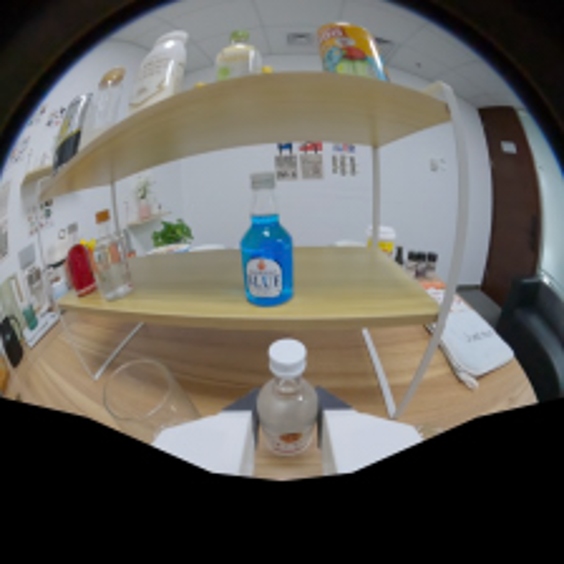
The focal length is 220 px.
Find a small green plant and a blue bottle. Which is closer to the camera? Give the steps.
Small green plant: at (172, 232), depth: about 129.3 cm
Blue bottle: at (268, 255), depth: about 15.1 cm
Comparison: 15.1 < 129.3
Closer to the camera: blue bottle
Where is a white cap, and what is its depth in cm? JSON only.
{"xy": [288, 366], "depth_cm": 8.9}
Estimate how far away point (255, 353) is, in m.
0.345
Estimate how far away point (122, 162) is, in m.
0.189
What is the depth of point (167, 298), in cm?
18.9
